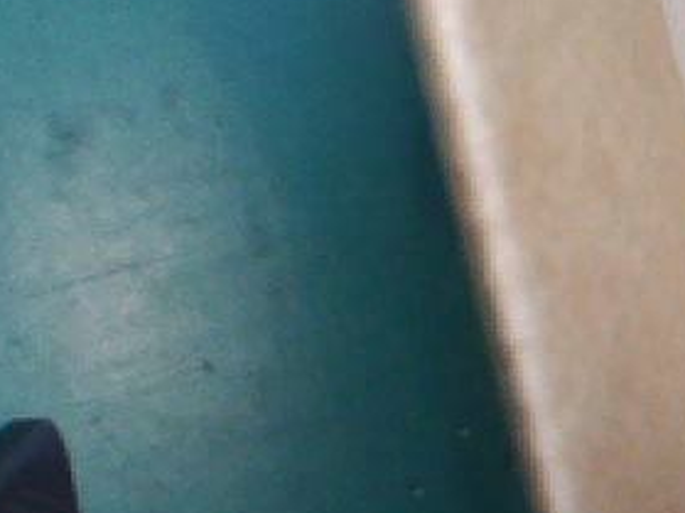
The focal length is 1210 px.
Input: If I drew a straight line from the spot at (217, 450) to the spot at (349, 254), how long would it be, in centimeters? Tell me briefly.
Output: The straight-line distance between the spot at (217, 450) and the spot at (349, 254) is 4.2 cm.
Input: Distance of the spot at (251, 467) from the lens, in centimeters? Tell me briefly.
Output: The camera is separated from the spot at (251, 467) by 20.8 cm.
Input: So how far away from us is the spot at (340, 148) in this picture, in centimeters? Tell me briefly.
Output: The distance from the camera to the spot at (340, 148) is 18.8 cm.
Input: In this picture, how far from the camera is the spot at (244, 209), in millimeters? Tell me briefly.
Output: The camera is separated from the spot at (244, 209) by 194 mm.
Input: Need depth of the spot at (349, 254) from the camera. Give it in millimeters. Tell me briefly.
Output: The spot at (349, 254) appears at a camera distance of 193 mm.
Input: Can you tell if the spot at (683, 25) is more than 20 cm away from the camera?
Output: No
